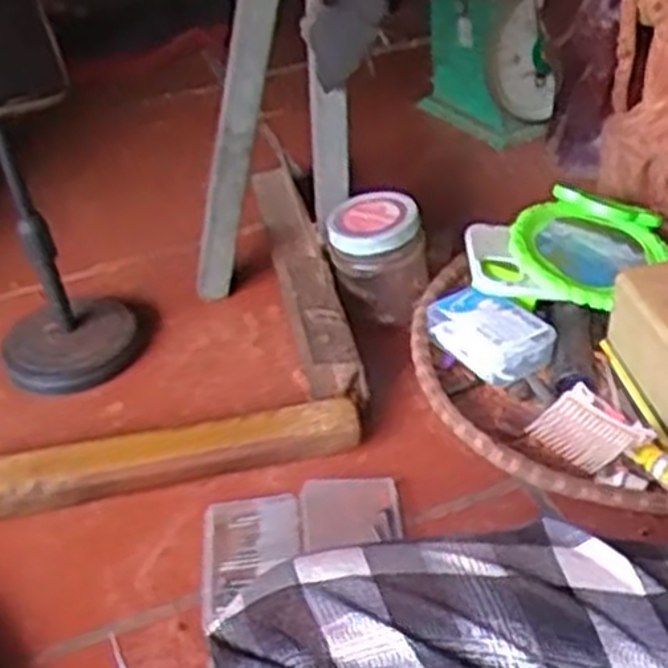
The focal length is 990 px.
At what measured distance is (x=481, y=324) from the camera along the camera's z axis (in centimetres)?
71.7

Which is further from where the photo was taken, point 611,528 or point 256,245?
point 256,245

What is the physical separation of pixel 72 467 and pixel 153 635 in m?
0.135

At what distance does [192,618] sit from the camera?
590 mm

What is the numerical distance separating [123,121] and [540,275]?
51.8cm

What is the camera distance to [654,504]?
0.603 m

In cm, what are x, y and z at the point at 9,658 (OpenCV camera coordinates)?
(-18.8, 18.9, 57.5)

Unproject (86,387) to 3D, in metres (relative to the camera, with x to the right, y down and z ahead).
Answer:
(-0.187, 0.041, 0.761)

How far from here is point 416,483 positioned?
2.168ft

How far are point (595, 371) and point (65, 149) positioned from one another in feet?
1.747

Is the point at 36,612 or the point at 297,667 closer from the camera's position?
the point at 297,667

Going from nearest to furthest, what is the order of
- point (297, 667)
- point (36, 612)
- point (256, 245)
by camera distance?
point (297, 667) < point (36, 612) < point (256, 245)

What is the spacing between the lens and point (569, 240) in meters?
0.774

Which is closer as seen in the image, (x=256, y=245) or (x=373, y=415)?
(x=373, y=415)

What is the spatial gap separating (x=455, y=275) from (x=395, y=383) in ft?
0.361

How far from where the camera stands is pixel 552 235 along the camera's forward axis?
2.547 feet

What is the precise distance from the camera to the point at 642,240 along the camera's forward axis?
0.778m

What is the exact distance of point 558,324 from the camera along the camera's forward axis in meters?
0.737

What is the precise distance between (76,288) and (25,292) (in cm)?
4.4

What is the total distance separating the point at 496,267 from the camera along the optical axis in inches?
29.45

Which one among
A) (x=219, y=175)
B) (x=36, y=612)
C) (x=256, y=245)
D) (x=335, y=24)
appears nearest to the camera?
(x=36, y=612)

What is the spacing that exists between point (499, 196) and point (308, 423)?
390 mm

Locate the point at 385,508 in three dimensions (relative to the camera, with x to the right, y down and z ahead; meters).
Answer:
(0.033, 0.113, 0.637)
